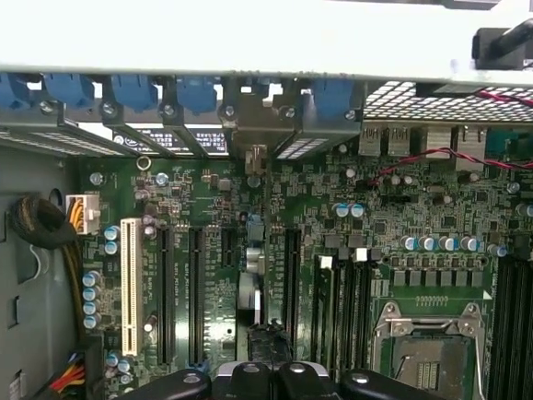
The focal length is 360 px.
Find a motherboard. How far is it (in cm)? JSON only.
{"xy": [364, 264], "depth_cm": 22.9}
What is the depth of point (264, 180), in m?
0.231
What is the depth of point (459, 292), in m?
0.241
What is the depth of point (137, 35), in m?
0.079
